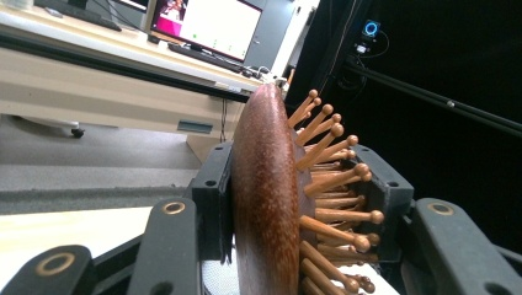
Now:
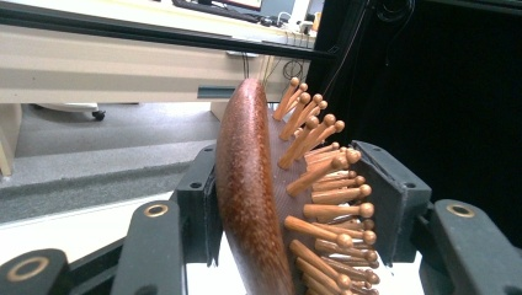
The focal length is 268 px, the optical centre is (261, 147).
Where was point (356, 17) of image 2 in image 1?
[320, 82]
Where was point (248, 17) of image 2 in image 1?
[232, 67]
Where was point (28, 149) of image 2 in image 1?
[1, 157]
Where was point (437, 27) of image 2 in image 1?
[381, 100]
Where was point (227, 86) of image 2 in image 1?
[205, 123]
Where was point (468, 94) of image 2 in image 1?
[401, 155]
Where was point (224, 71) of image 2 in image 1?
[205, 110]
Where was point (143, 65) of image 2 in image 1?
[133, 96]
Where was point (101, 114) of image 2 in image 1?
[80, 132]
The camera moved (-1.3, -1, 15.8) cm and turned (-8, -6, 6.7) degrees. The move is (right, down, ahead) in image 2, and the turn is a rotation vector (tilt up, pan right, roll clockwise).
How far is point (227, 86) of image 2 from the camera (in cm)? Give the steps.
Same point in image 1: (205, 123)
Lens distortion: small
With the camera's turn undone = (205, 123) rotated by (8, 6, -6.7) degrees = (228, 91)
Shift in y = 91 − 86 = 5 px, too small to triangulate
Depth ≈ 143.0 cm
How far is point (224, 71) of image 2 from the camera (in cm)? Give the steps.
Same point in image 1: (205, 110)
Lens distortion: small
With the camera's turn undone = (205, 110) rotated by (8, 6, -6.7) degrees = (226, 77)
Shift in y = 77 − 71 = 6 px, too small to triangulate
Depth ≈ 136.5 cm
